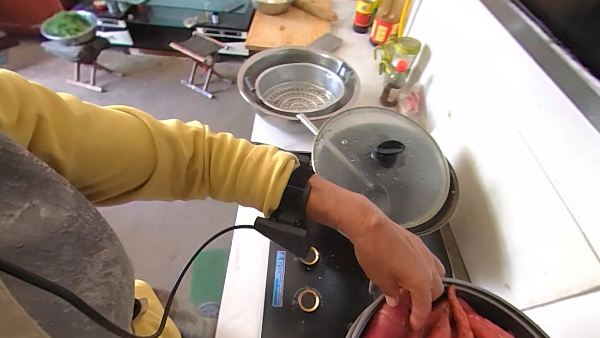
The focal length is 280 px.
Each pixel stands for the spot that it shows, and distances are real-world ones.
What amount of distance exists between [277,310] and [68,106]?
51.5 cm

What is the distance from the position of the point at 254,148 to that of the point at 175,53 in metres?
2.325

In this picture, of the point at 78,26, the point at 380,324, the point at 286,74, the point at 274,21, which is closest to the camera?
the point at 380,324

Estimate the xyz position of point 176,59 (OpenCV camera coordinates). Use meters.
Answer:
(-0.999, -0.880, 2.263)

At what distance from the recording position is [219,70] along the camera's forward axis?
2188 mm

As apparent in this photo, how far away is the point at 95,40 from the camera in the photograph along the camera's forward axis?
2.078 m

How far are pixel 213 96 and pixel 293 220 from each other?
1999mm

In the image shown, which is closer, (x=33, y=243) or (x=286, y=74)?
(x=33, y=243)

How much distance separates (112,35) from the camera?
2.312m

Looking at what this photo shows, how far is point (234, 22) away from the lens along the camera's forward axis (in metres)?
2.094

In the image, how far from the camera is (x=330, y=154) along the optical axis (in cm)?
62.7

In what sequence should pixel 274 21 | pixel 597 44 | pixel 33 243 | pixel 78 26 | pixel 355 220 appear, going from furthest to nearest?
pixel 78 26, pixel 274 21, pixel 597 44, pixel 355 220, pixel 33 243

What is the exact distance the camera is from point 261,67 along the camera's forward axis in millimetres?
939

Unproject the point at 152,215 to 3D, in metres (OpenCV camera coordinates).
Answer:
(-0.836, 0.265, 1.586)

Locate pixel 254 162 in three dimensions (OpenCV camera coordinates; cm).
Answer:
(-5.2, -0.8, 32.0)

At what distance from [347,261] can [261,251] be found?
202 mm

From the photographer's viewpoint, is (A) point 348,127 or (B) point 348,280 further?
(A) point 348,127

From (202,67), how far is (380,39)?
1.468m

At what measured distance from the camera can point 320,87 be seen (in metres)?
1.031

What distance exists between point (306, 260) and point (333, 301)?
4.03 inches

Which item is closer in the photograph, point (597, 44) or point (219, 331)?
point (219, 331)

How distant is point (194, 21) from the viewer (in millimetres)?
2237

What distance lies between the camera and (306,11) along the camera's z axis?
140.3cm
